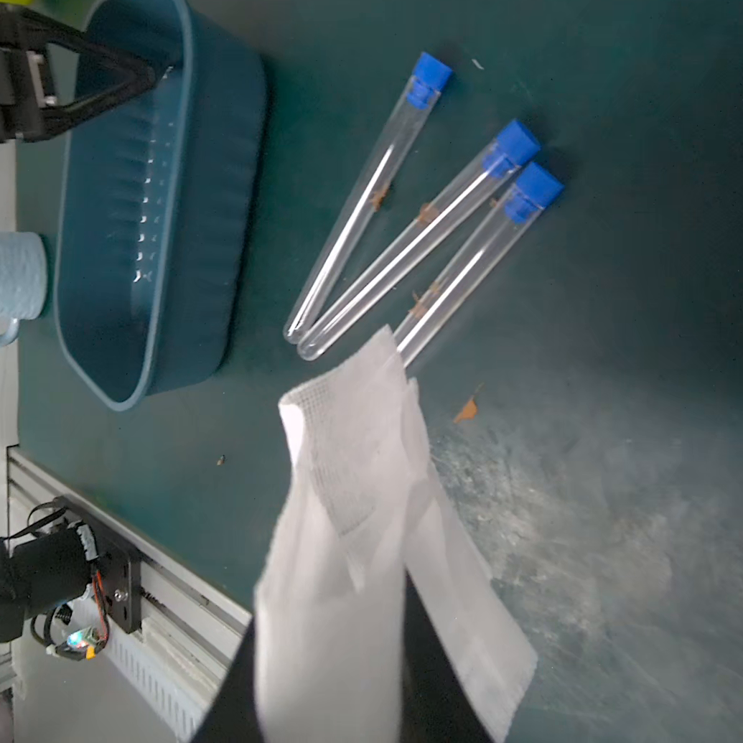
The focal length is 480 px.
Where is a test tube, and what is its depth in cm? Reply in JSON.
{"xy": [431, 76], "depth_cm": 21.9}
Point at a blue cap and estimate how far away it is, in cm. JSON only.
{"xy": [536, 187], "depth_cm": 18.8}
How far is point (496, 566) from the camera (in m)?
0.21
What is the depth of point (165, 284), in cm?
27.5
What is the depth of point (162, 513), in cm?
40.0
